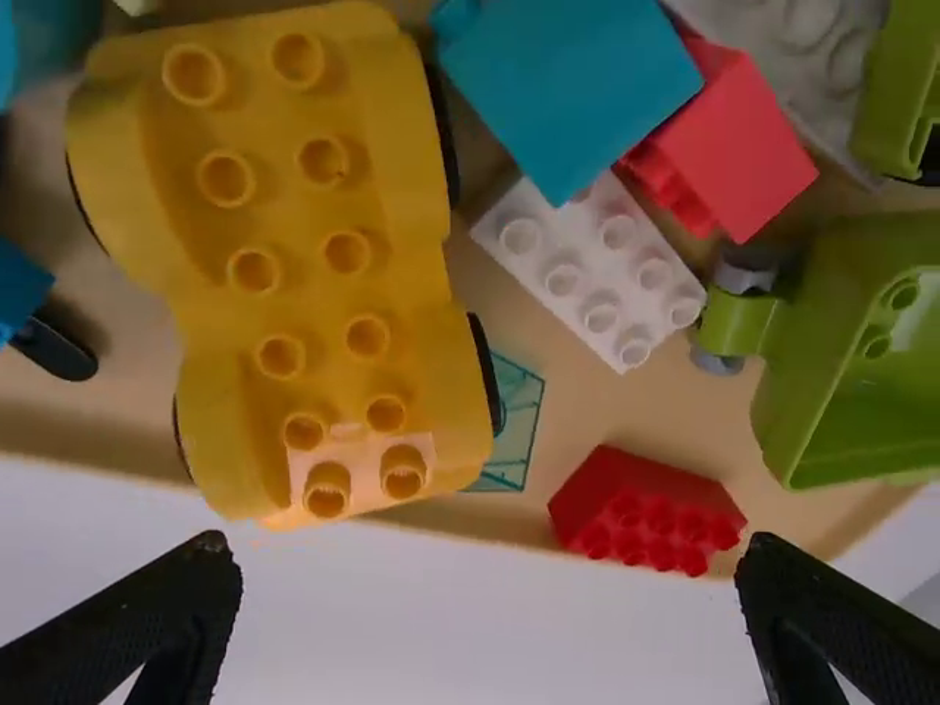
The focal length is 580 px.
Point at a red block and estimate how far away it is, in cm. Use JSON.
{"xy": [757, 140], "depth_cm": 10.4}
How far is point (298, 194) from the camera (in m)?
0.098
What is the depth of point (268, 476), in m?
0.108
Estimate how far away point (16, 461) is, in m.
0.147
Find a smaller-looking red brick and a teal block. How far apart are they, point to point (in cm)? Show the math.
Smaller-looking red brick: at (654, 519), depth: about 18.7 cm
Teal block: at (575, 81), depth: about 9.5 cm
Offset across the image: about 10.7 cm
Depth offset = 18.7 - 9.5 = 9.2 cm
Total distance = sqrt(offset across the image^2 + depth offset^2) = sqrt(10.7^2 + 9.2^2) = 14.1 cm
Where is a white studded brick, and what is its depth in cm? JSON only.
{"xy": [586, 278], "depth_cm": 13.8}
